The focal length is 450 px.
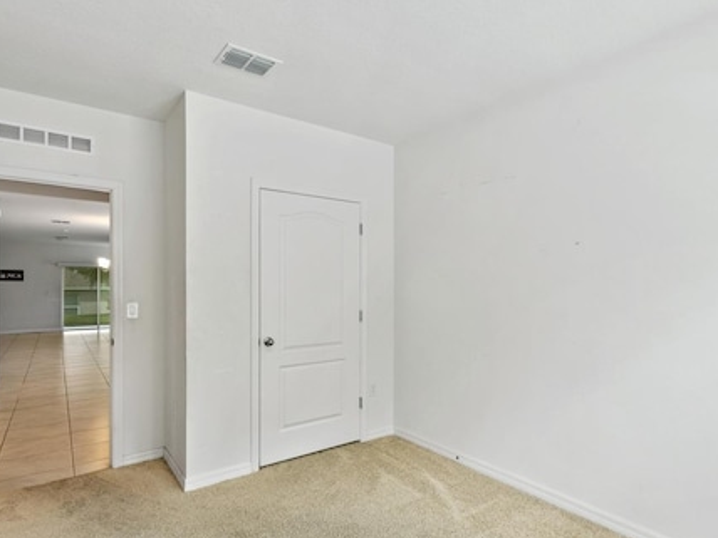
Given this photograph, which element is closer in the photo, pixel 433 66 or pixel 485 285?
pixel 433 66

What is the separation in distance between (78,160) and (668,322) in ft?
12.4

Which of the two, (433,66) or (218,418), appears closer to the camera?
(433,66)

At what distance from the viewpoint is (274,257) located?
3.39m

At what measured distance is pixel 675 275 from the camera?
203cm

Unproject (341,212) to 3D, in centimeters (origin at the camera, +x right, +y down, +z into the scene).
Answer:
(-12, -45, 370)

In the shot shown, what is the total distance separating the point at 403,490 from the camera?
9.24 ft

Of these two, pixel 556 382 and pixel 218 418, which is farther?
pixel 218 418

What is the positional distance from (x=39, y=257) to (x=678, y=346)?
1566 cm

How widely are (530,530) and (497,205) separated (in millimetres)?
1978

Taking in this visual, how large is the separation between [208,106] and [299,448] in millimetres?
2507

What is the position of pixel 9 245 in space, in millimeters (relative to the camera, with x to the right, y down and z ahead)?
(-9295, -585, 13397)

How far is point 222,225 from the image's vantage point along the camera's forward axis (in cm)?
319

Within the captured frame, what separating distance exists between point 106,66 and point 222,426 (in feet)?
7.48

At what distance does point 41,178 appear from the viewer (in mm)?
3236

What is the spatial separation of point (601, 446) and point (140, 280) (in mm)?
3274

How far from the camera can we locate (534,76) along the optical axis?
2594mm

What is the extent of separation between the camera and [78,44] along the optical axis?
253cm

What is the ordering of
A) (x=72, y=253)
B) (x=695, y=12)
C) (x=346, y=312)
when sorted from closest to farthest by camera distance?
(x=695, y=12) < (x=346, y=312) < (x=72, y=253)

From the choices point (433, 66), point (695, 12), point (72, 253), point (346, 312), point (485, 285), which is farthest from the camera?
point (72, 253)

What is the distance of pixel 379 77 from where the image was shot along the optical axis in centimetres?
274

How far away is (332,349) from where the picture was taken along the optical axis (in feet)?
11.9

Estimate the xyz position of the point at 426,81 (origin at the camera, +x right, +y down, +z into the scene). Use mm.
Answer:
(429, -1137, 2758)
